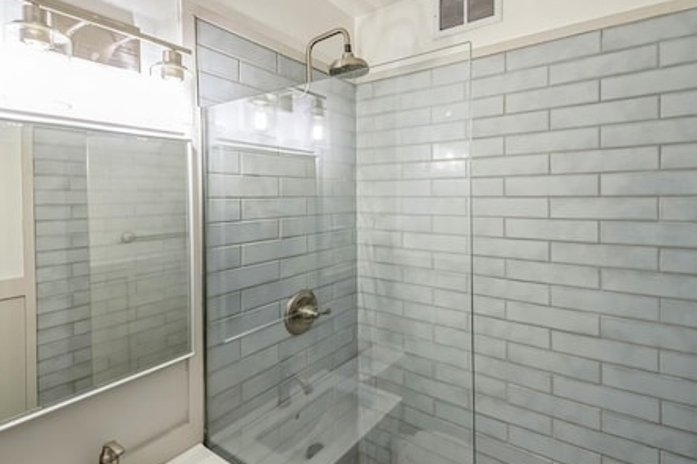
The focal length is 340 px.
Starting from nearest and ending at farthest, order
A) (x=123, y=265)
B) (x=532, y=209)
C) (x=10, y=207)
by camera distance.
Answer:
(x=10, y=207)
(x=123, y=265)
(x=532, y=209)

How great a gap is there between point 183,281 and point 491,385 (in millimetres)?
1284

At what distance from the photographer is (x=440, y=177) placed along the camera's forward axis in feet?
3.83

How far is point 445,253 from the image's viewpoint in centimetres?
125

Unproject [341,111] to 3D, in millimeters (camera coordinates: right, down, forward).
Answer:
(-13, -471, 1289)

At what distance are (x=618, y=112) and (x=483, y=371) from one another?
1.16 m

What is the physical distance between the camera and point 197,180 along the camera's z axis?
124 centimetres

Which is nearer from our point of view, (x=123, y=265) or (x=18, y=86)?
(x=18, y=86)

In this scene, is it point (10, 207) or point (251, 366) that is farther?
point (251, 366)

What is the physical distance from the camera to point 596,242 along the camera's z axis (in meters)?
1.17

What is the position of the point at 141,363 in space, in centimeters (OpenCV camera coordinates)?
(-59, 37, 114)

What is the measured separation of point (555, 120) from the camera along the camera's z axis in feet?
3.97

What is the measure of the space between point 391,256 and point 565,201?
2.32 ft

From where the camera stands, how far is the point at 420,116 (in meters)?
1.17

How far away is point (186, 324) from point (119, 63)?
813 mm

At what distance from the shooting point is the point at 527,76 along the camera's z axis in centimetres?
126

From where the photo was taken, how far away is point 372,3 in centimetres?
165

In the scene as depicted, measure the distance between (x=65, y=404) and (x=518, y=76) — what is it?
1778mm

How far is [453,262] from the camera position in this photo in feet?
4.09

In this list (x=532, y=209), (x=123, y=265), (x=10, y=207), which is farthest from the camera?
(x=532, y=209)

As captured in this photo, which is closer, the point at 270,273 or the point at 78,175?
the point at 78,175

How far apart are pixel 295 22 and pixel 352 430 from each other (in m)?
1.72

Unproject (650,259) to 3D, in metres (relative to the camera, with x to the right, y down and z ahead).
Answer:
(1.05, 0.09, 1.07)
